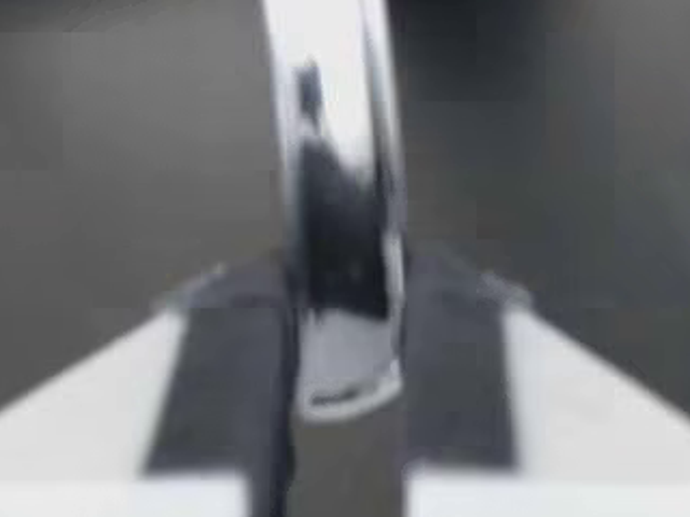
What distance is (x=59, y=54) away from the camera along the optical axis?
0.581m

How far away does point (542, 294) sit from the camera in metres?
0.426

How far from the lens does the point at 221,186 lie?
0.499 meters

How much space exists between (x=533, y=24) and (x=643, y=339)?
6.26 inches

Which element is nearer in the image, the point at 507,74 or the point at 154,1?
the point at 507,74

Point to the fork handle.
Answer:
[328, 80]

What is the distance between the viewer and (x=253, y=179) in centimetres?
49.6

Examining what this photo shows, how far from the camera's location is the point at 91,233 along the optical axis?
0.497 meters

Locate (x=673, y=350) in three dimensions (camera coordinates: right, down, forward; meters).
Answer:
(0.096, 0.027, 0.400)

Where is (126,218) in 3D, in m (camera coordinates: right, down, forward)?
(-0.079, -0.014, 0.499)

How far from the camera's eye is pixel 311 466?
0.403 meters

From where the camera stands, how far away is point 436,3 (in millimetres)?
541

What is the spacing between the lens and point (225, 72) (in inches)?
21.41

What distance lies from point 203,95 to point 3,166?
83 mm

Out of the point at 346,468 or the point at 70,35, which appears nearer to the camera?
the point at 346,468

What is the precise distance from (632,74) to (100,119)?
0.206m

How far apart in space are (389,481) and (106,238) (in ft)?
0.519

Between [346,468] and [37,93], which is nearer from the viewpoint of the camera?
[346,468]
